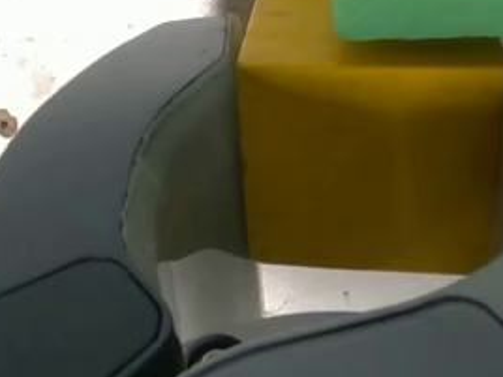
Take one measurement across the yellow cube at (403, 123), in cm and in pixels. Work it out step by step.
Real size ≈ 3.7 cm
Edges: (239, 113), (499, 129)
Size in the image = √((499 − 239)² + (129 − 113)²) = 260 px
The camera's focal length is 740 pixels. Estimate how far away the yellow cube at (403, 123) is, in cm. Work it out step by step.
Distance = focal length × real size / size in the image = 740 × 3.7 / 260 = 10.5 cm
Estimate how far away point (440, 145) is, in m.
0.106
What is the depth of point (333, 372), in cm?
5.9
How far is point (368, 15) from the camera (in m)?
0.101
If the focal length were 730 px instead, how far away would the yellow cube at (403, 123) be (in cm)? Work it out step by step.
Distance = focal length × real size / size in the image = 730 × 3.7 / 260 = 10.4 cm
